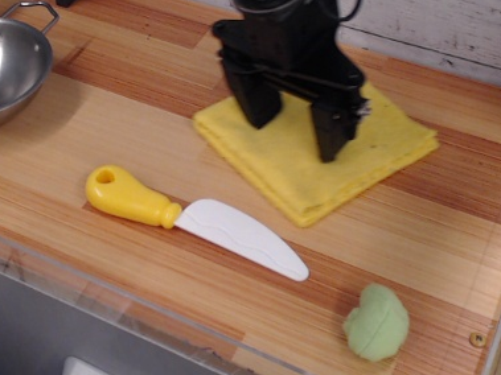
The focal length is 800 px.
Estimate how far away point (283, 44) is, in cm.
41.5
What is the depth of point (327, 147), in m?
0.45
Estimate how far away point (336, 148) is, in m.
0.45
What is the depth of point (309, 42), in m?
0.43
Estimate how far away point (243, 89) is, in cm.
46.9
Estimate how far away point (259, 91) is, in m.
0.48
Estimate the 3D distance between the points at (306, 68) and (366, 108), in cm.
3.9
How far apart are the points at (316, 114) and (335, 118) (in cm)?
1.0
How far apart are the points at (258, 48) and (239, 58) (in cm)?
3.2
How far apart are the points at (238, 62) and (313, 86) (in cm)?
4.9
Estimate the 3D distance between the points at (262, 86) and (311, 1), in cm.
8.0
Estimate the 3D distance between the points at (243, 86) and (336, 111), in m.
0.07
